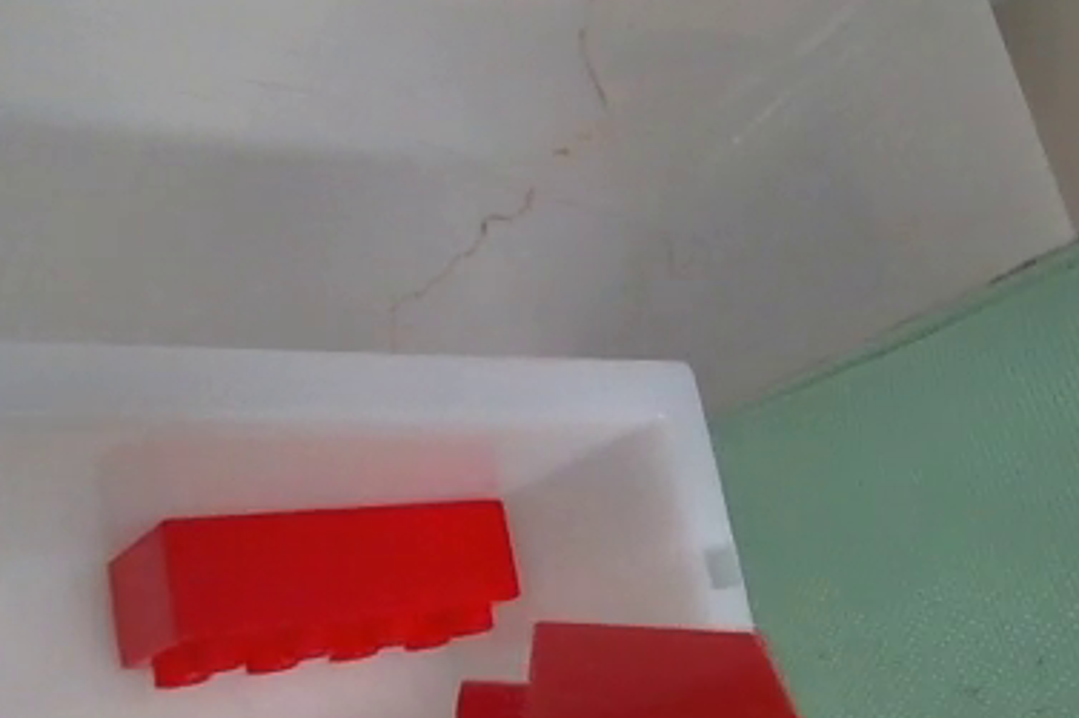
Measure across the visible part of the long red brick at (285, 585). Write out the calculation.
True span ≈ 6.9 cm
Opposite edges: (116, 612), (512, 551)
Apparent span = √((512 − 116)² + (612 − 551)²) = 401 px
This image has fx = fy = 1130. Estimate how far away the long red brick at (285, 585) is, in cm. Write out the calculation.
Depth = focal length × true span ÷ apparent span = 1130 × 6.9 ÷ 401 = 19.4 cm
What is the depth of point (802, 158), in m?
0.359
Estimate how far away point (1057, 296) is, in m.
0.170
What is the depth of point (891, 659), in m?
0.203
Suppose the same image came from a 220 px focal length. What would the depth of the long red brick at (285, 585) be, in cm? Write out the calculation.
Depth = focal length × true span ÷ apparent span = 220 × 6.9 ÷ 401 = 3.8 cm
